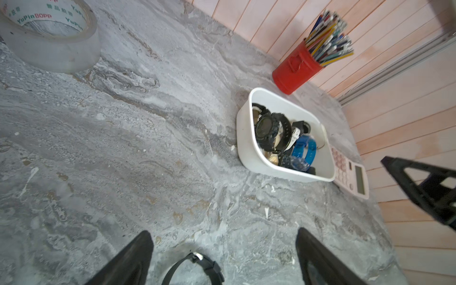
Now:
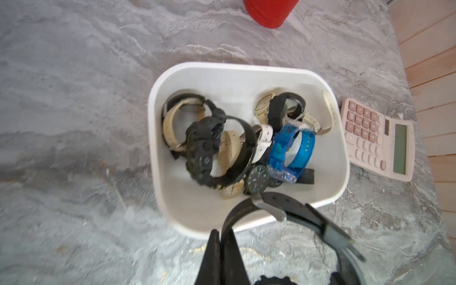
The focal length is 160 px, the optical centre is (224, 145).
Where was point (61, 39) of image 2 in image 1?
[193, 62]
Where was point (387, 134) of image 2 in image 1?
[351, 169]
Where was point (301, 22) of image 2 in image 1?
[299, 97]
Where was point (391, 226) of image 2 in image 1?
[361, 236]
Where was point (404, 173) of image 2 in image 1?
[364, 194]
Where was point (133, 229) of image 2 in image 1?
[215, 168]
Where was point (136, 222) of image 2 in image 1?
[217, 165]
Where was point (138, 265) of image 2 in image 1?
[216, 192]
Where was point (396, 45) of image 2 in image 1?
[348, 127]
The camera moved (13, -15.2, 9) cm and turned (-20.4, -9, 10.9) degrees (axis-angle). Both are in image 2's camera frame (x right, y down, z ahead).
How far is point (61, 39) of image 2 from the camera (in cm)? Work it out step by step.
Same point in image 1: (193, 62)
Lens distortion: small, but non-square pixels can throw off triangulation
Estimated depth ≈ 18.6 cm
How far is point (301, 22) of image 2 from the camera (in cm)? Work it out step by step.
Same point in image 1: (299, 97)
Lens distortion: small, but non-square pixels can throw off triangulation
Estimated depth ≈ 31.3 cm
